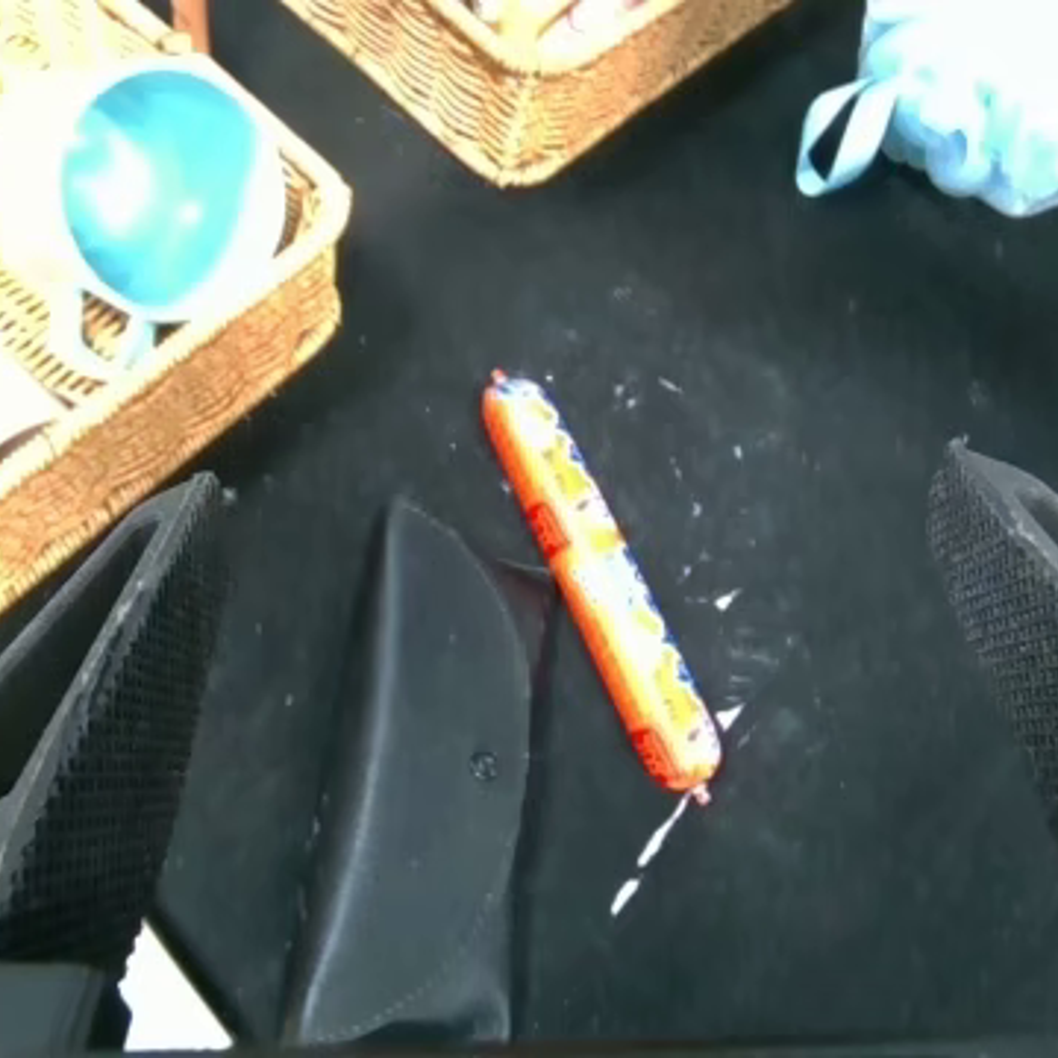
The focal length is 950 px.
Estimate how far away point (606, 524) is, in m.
0.347
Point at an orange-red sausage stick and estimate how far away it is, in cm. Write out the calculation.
Location: (556, 489)
Edge pixels: (568, 603), (636, 570)
Span in pixels = sqrt((636 - 568)**2 + (603 - 570)**2) = 76 px
Real span ~ 2.7 cm
Distance = focal length * real span / span in pixels = 950 * 2.7 / 76 = 33.8 cm
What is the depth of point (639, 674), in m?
0.325
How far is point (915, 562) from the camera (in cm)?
38.9
